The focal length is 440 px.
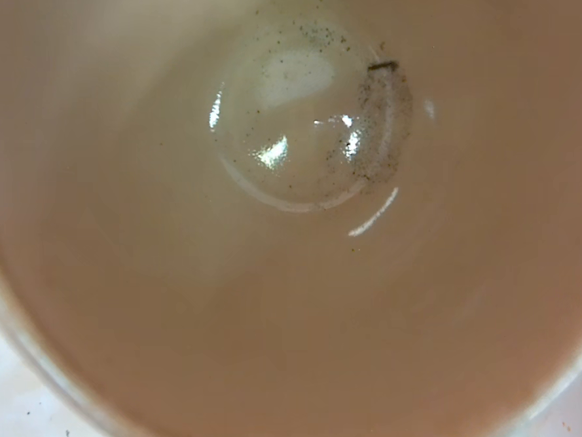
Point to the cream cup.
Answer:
(304, 118)

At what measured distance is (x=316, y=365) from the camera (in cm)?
7.5

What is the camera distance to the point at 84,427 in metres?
0.23

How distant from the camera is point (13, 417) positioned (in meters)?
0.23

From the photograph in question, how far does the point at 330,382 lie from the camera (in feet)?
0.23
